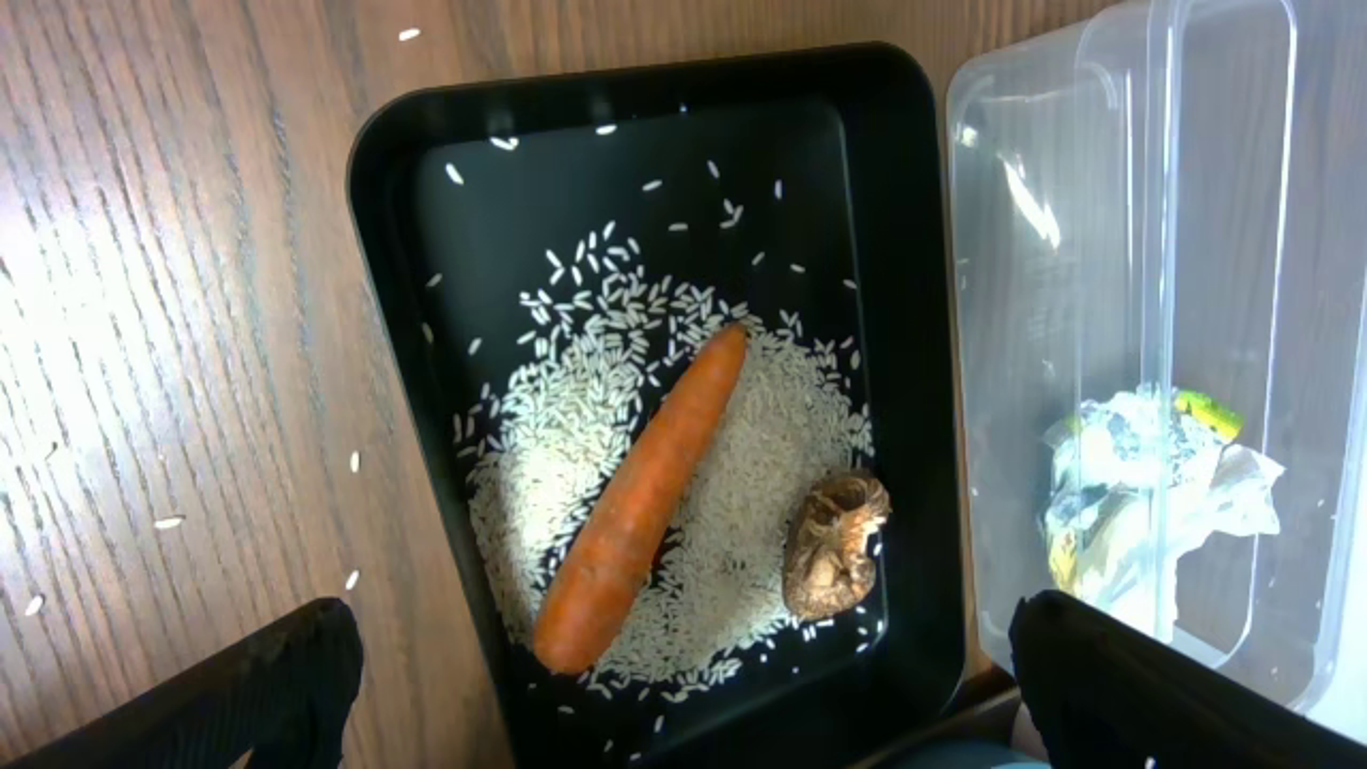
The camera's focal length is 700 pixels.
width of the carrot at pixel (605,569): 1 inch
